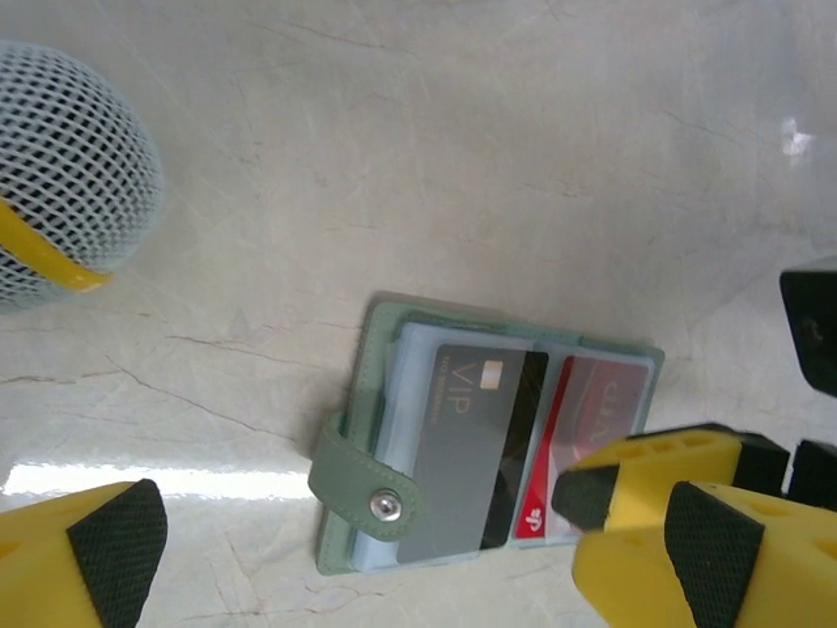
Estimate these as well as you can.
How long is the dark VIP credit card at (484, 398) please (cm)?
Roughly 8.7 cm

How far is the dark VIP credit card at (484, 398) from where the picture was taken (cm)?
Roughly 19.7 cm

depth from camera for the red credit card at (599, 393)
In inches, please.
Roughly 9.0 in

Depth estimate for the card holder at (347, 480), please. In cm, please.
Roughly 15.9 cm

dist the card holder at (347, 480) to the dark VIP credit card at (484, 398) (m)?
Roughly 0.064 m

